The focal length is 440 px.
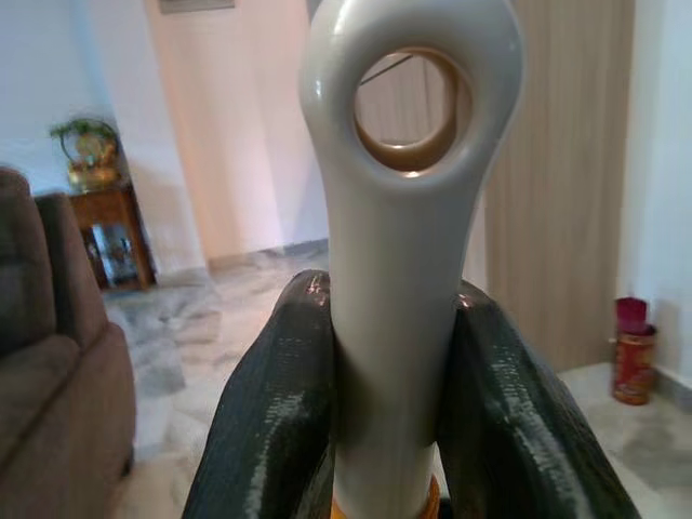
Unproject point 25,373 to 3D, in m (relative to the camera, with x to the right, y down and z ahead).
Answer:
(-0.617, 0.220, 0.832)

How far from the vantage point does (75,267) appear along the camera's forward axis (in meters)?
1.024

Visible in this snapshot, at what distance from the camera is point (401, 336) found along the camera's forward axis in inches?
2.62

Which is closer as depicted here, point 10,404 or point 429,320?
point 429,320

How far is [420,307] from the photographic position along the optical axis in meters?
0.065

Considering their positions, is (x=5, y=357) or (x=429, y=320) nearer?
(x=429, y=320)

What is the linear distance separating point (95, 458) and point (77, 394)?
15.7cm

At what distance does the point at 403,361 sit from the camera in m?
0.069

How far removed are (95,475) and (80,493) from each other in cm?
5.2

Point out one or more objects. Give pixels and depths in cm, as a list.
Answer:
- grey broom grip [402,249]: 6.0 cm

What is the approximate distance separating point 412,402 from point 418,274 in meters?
0.025

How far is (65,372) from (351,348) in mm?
1021

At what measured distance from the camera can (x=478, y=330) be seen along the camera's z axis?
0.226 feet

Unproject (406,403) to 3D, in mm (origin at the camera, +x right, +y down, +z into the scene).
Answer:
(9, 24, 73)

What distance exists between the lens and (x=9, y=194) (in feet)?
2.879

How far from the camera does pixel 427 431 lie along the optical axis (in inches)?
3.11

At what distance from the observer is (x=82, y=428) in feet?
2.939
